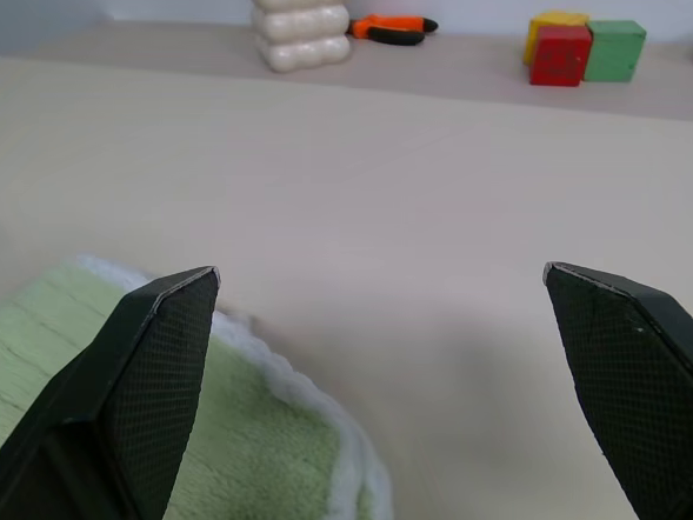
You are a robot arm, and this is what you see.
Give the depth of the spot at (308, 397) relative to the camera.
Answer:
approx. 15.8 cm
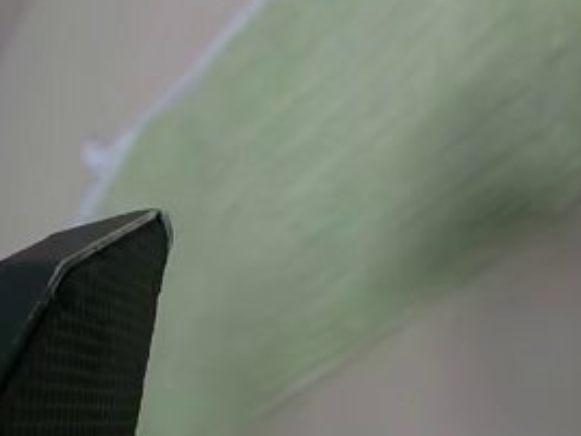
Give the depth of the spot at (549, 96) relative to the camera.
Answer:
approx. 13.5 cm
